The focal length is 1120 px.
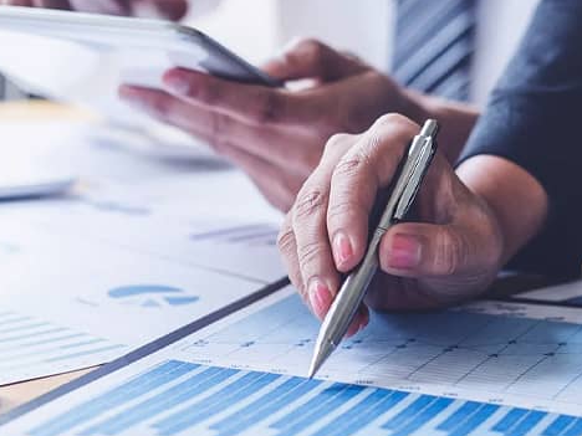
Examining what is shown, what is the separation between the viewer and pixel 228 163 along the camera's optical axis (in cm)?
104

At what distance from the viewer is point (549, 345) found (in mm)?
535

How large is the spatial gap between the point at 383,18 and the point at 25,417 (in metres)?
1.03

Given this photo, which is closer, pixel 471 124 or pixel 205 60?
pixel 205 60

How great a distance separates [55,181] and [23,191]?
27 mm

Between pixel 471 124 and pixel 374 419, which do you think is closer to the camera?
pixel 374 419

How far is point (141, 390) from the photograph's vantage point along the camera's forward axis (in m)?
0.46

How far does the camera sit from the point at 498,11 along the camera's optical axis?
122 cm

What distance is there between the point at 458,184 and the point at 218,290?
144 mm

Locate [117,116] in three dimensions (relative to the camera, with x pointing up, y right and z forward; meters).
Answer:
(0.10, -0.16, 1.05)

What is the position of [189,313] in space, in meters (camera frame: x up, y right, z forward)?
(-0.05, -0.05, 0.58)

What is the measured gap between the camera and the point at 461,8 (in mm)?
1155

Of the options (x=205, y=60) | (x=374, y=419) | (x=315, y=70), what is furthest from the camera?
(x=315, y=70)

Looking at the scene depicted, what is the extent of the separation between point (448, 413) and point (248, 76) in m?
0.35

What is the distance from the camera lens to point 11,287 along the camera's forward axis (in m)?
0.62

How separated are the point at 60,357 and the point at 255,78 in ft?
0.97

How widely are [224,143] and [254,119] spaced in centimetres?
5

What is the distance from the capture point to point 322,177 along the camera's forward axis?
57 cm

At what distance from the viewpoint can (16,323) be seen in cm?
56

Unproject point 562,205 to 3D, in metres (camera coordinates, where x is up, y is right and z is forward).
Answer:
(0.01, 0.16, 0.69)

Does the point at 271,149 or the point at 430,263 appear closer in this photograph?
the point at 430,263

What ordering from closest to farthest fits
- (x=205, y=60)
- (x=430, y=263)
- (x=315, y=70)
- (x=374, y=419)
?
(x=374, y=419) < (x=430, y=263) < (x=205, y=60) < (x=315, y=70)

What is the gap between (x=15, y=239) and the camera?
74 centimetres
